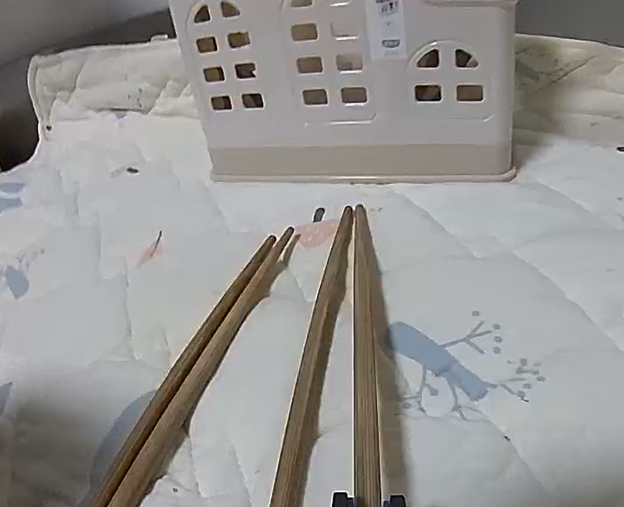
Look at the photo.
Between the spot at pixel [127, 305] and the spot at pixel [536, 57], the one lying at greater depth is the spot at pixel [536, 57].
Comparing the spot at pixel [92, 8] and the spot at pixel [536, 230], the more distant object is the spot at pixel [92, 8].
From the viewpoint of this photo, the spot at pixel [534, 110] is 34.5 cm away.
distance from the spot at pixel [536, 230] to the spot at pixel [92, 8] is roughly 46.0 cm
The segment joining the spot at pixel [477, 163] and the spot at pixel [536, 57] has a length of 12.2 cm.
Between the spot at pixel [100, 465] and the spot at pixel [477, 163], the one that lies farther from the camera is the spot at pixel [477, 163].
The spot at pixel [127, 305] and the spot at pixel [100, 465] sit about 9.5 cm from each other.
